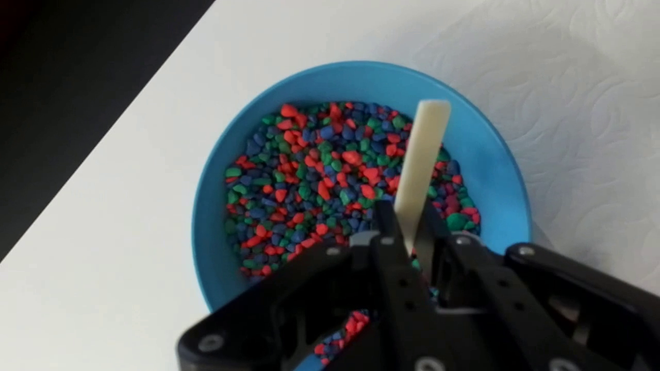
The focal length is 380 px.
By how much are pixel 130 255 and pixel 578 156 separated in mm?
324

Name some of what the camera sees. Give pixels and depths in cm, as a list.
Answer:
- blue bowl (350, 77): 20.7 cm
- pale spoon (424, 149): 14.9 cm

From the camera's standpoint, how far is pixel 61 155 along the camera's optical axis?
25.00 inches

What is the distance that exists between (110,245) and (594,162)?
0.350 meters

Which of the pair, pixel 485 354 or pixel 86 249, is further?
pixel 86 249

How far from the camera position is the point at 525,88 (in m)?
0.241

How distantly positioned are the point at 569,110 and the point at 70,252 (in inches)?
15.07

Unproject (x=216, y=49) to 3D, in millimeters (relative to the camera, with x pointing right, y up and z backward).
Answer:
(-91, 108, -297)

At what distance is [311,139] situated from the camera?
22.1 centimetres

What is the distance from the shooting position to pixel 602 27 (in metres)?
0.234

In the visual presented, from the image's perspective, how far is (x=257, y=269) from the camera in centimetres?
22.9

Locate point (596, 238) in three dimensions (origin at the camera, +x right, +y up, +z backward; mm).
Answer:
(157, -31, -225)

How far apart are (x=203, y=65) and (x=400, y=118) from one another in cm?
17.0

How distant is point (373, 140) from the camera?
224 millimetres

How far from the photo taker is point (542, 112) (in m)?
0.237

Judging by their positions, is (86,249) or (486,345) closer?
(486,345)

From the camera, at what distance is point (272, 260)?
227mm
